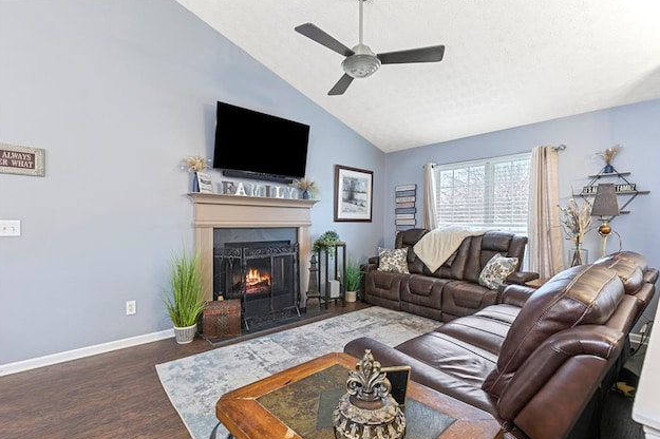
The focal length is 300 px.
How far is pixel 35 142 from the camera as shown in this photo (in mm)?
2500

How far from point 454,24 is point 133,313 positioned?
4075 mm

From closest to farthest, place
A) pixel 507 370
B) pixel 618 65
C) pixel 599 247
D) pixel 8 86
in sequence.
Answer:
1. pixel 507 370
2. pixel 8 86
3. pixel 618 65
4. pixel 599 247

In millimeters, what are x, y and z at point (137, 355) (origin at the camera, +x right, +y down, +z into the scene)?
(-1727, 1221, 2726)

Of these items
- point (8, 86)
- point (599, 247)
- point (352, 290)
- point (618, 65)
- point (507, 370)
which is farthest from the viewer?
point (352, 290)

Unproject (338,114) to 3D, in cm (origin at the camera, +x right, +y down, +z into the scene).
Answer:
(13, -161, 465)

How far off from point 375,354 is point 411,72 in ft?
10.3

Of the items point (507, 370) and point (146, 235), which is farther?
point (146, 235)

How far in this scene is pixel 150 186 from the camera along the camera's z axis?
3.07m

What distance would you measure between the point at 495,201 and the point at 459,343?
3.03 meters

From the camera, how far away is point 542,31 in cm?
263

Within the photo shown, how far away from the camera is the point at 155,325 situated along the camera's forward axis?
3.09m

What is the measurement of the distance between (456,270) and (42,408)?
4138 mm

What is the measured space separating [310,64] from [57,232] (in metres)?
3.10

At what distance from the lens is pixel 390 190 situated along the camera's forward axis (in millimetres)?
5554

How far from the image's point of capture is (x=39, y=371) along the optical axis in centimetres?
242

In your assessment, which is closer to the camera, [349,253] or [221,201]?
[221,201]

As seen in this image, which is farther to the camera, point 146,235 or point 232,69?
point 232,69

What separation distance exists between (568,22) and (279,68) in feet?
9.80

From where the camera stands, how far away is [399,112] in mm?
4269

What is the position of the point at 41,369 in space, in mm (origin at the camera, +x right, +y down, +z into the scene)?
(-2332, 1218, 2454)

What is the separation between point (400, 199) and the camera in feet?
17.5

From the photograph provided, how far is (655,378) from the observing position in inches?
19.4
